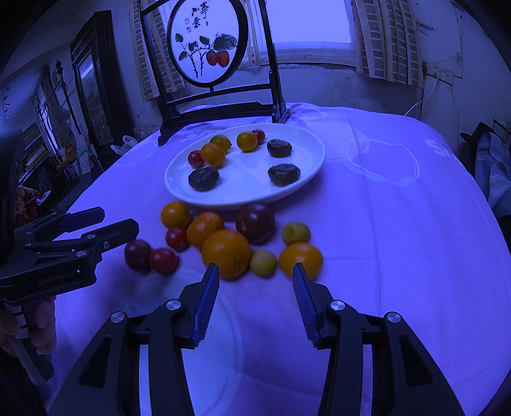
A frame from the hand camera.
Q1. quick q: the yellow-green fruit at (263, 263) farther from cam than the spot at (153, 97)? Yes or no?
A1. no

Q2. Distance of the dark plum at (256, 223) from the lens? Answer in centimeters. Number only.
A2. 19.2

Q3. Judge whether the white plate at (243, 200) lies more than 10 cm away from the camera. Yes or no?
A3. yes

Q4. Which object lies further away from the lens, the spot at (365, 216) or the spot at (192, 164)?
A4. spot at (192, 164)

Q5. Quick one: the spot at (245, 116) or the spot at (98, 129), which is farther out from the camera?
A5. spot at (98, 129)

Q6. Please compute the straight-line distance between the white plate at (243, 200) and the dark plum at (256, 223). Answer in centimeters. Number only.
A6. 3.1

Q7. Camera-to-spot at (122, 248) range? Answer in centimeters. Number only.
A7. 23.6

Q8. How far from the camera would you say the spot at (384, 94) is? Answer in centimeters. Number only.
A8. 70.4

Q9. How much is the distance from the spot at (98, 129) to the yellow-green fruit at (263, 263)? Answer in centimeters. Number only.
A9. 192.3

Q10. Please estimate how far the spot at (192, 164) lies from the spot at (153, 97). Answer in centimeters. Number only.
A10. 96.1

